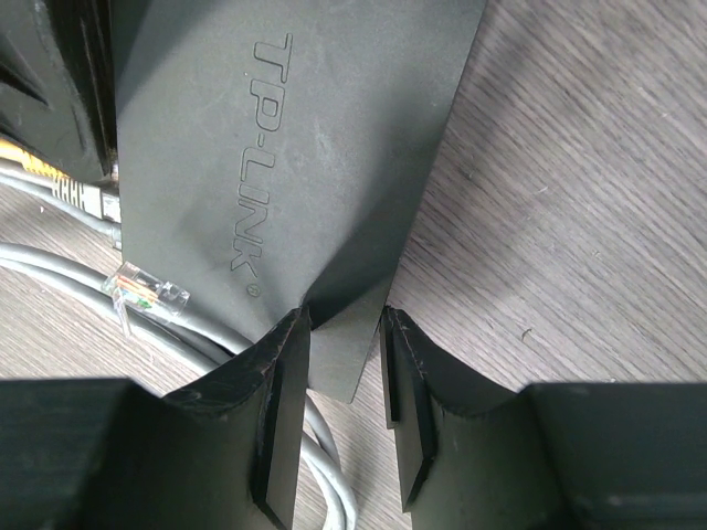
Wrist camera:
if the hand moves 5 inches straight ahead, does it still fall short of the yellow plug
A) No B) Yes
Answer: A) No
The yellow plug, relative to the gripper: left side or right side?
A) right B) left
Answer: B) left
